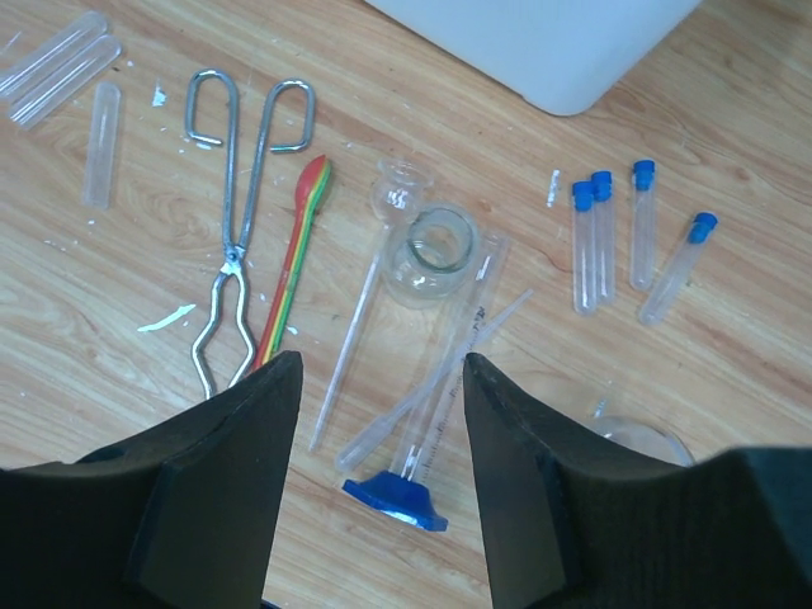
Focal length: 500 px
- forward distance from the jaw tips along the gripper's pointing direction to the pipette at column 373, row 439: 4.1 centimeters
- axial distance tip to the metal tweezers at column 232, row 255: 12.6 centimeters
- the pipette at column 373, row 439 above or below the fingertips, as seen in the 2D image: below
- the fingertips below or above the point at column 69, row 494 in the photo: above
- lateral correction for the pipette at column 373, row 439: left
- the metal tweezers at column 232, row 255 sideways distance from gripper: left: 9.3 centimeters
